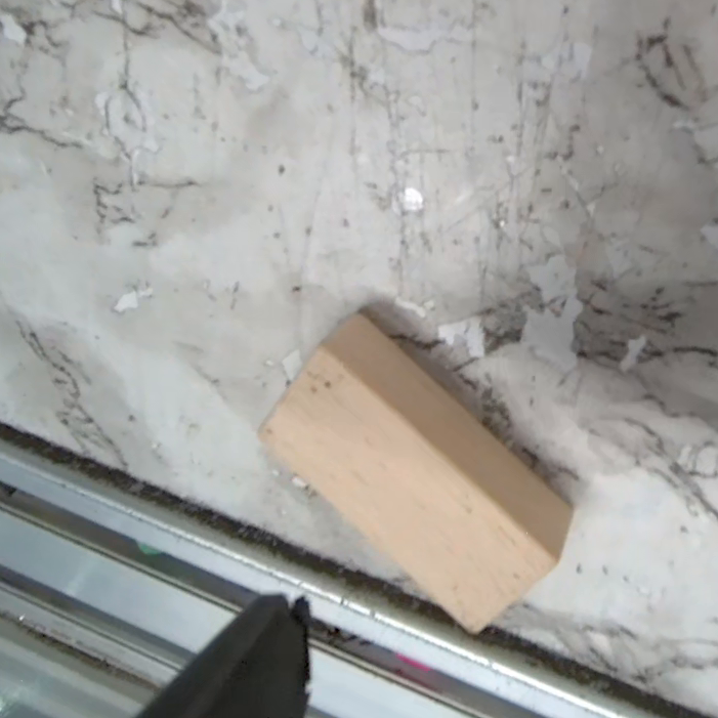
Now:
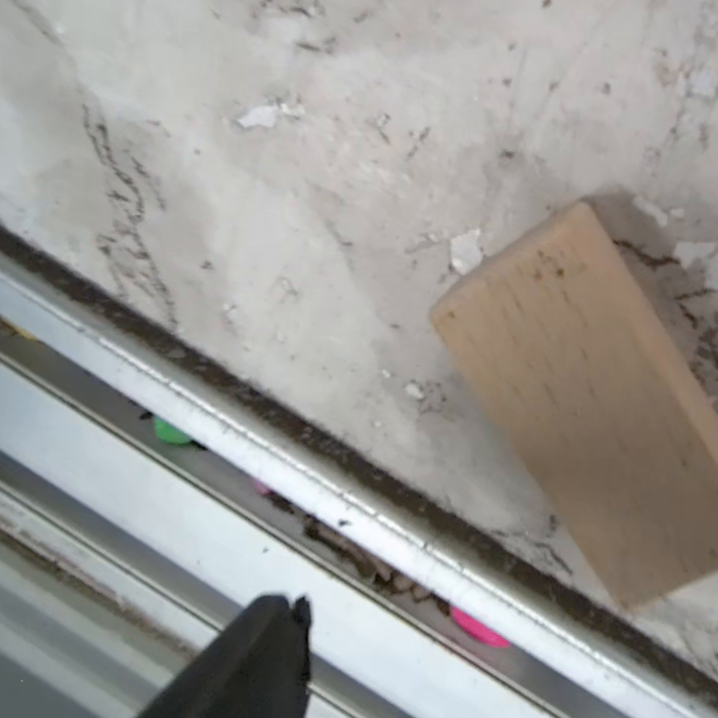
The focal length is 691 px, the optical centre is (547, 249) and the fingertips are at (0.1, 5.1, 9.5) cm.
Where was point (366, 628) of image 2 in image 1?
[323, 673]
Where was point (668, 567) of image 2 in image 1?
[489, 592]
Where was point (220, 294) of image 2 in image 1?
[147, 437]
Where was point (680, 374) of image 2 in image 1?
[466, 431]
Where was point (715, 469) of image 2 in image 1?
[492, 508]
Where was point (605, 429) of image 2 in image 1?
[402, 491]
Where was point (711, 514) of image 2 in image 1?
[501, 544]
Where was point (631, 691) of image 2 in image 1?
[530, 691]
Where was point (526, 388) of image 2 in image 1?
[339, 474]
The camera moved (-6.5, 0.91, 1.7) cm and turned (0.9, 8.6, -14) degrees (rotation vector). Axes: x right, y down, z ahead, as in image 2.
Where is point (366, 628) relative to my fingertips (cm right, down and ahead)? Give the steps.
Match in image 1: (323, 673)
Lens distortion: small
Corrected for the turn = (323, 673) rotated by (-0.9, -8.6, 14) degrees = (91, 635)
Shift in x = 91 - 366 = -275 px
Pixels from centre = 91 - 547 = -456 px
Depth = (focal length * move right - pixels from centre * move ahead) / shift = (691 * (-6.5) - (-456) * 1.7) / (-275) = (-4491.5 - (-775.2)) / (-275) = -3716.3 / (-275) = 13.5 cm
Right of the camera: about -3.6 cm
Down from the camera: about 6.9 cm
From the fingertips = (right, down, depth) - fingertips = (-3.6, 6.9, 13.5) - (0.1, 5.1, 9.5) = (-3.7, 1.8, 4.0) cm
Is that point where the fingertips would close? no
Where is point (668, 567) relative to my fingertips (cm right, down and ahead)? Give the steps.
Match in image 1: (489, 592)
Lens distortion: small
Corrected for the turn = (489, 592) rotated by (-0.9, -8.6, 14) degrees = (295, 579)
Shift in x = 295 - 668 = -373 px
Pixels from centre = 295 - 547 = -252 px
Depth = (focal length * move right - pixels from centre * move ahead) / shift = (691 * (-6.5) - (-252) * 1.7) / (-373) = (-4491.5 - (-428.4)) / (-373) = -4063.1 / (-373) = 10.9 cm
Right of the camera: about 1.9 cm
Down from the camera: about 4.7 cm
From the fingertips = (right, down, depth) - fingertips = (1.9, 4.7, 10.9) - (0.1, 5.1, 9.5) = (1.8, -0.4, 1.4) cm
Is that point where the fingertips would close? maybe
